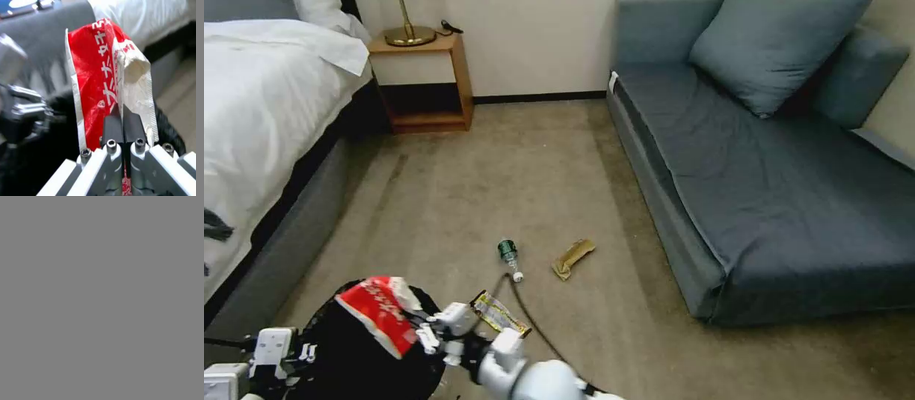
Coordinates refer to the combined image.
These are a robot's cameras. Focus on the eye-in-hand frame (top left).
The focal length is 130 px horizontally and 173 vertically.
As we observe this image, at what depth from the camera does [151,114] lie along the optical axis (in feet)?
0.440

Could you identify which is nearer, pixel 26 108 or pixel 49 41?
pixel 26 108

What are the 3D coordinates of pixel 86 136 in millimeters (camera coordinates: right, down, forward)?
(-13, 33, 156)

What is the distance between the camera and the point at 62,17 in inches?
21.79

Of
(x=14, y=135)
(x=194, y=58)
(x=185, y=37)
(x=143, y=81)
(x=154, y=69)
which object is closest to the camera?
(x=143, y=81)

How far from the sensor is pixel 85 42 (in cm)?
15.6

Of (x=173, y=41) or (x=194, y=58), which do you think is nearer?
(x=173, y=41)

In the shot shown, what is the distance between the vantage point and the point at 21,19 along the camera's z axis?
51.2 centimetres

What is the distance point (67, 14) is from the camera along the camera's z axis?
0.563 m

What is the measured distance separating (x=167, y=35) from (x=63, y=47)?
73.2 centimetres

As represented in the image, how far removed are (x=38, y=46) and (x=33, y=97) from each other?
0.339m

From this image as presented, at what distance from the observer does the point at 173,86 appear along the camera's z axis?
3.223 ft

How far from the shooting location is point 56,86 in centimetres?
54.1

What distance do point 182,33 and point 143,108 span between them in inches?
45.26

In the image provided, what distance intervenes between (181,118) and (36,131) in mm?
731

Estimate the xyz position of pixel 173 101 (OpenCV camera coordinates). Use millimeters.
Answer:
(499, 16, 844)

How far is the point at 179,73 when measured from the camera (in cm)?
112.7
